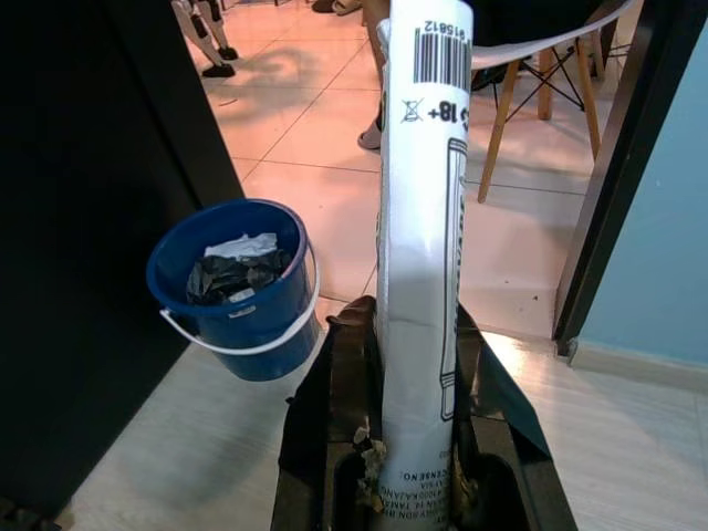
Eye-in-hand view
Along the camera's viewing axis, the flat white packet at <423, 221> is 6.7 cm out.
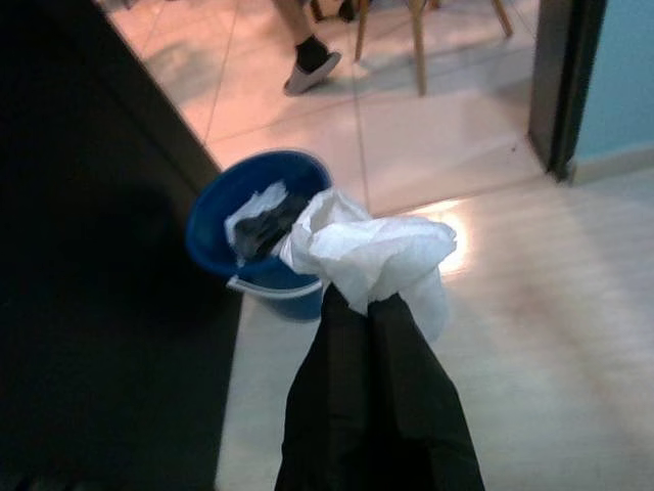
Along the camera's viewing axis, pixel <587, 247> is 83.2 cm out.
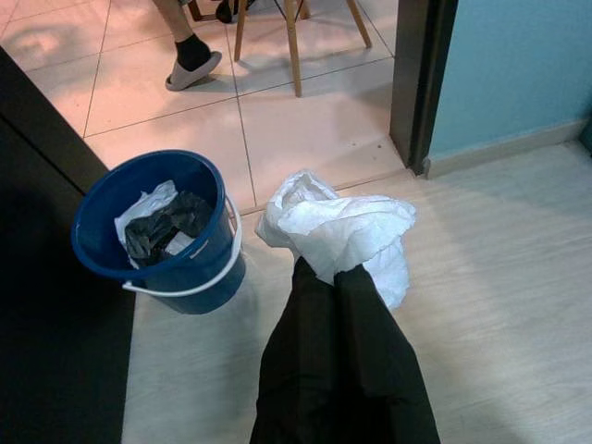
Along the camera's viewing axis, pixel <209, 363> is 80.1 cm out.
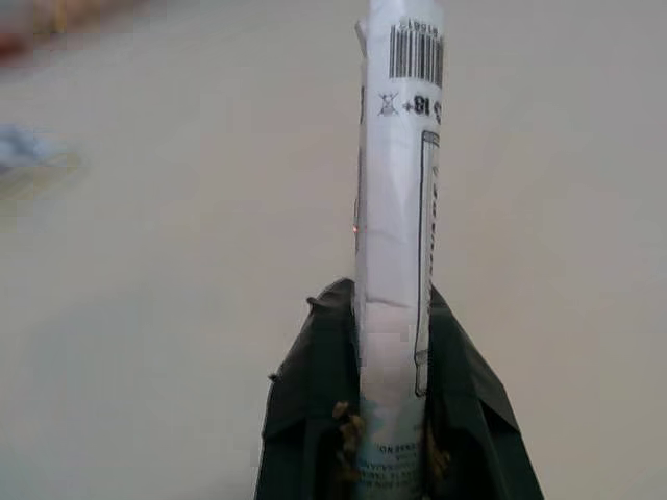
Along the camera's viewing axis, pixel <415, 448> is 6.5 cm out.
